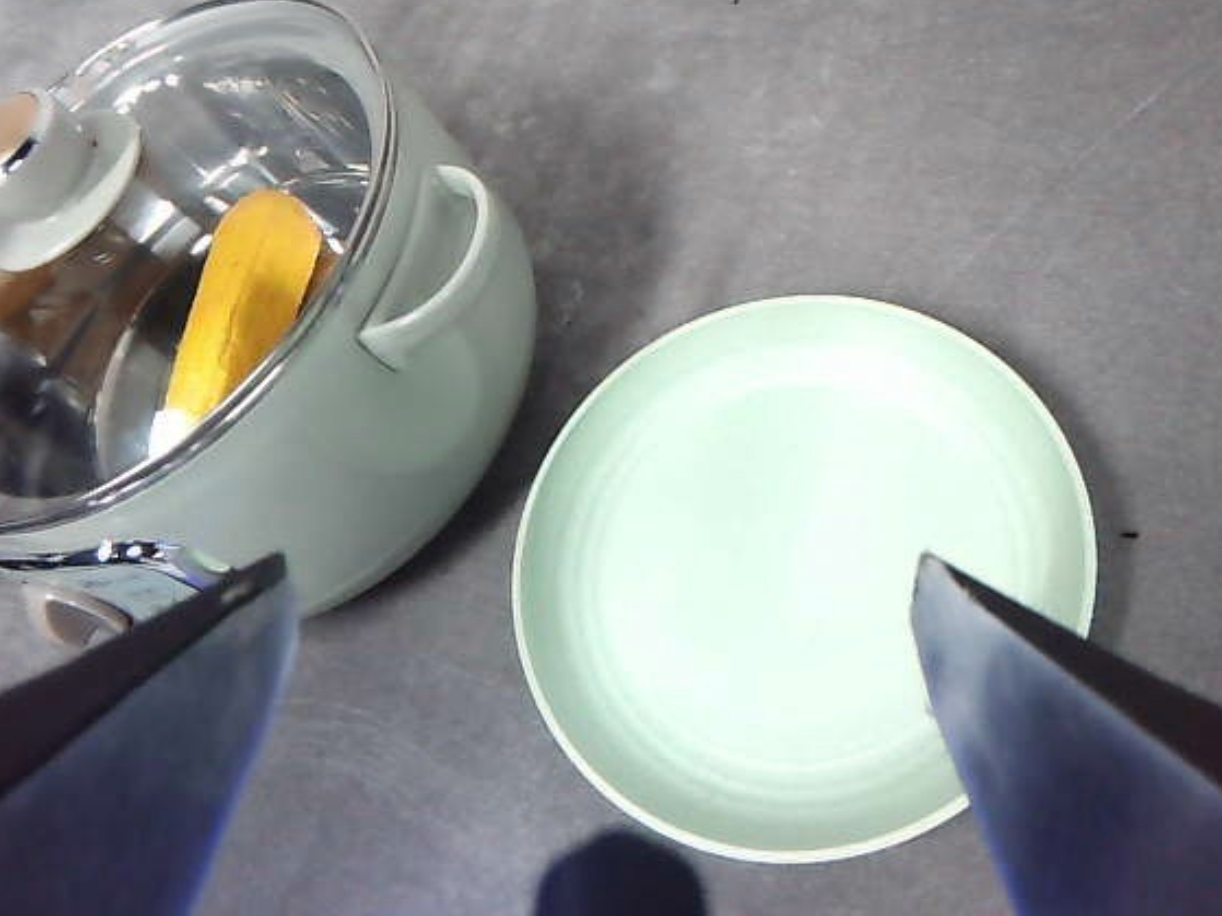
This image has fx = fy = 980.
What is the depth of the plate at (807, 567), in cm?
33.2
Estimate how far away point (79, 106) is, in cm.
42.8
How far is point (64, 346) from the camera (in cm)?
43.7
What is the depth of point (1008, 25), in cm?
43.8
